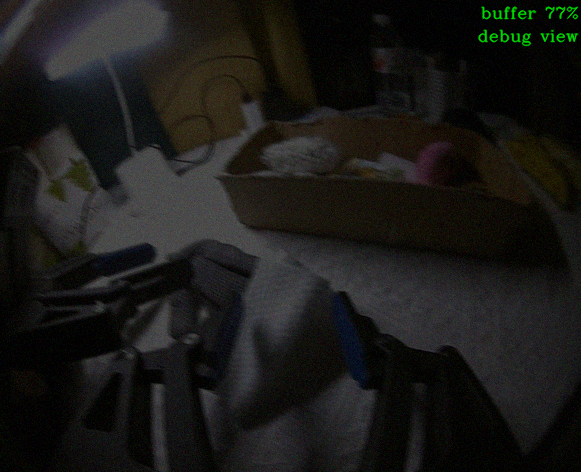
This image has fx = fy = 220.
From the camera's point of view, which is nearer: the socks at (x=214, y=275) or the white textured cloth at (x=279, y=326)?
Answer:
The white textured cloth is closest.
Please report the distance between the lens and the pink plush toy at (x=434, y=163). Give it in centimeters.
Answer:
15.2 cm, roughly.
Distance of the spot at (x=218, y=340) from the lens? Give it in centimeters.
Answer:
That's 7.8 cm.
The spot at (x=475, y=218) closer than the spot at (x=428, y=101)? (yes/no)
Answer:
Yes
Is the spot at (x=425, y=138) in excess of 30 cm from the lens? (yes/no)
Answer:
No
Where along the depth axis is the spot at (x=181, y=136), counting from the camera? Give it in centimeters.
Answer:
Looks like 38.7 cm.
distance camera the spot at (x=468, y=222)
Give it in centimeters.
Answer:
The camera is 12.0 cm from the spot at (x=468, y=222).
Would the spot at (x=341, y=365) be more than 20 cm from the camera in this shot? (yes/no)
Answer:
No
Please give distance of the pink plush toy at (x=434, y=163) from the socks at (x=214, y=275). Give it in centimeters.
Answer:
Looks like 19.9 cm.
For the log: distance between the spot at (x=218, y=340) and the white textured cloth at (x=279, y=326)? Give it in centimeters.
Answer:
About 4.5 cm.
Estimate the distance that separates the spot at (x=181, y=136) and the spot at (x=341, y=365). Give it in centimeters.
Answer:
46.5 cm
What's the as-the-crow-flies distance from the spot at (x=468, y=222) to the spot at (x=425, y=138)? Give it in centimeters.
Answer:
The distance is about 12.4 cm.
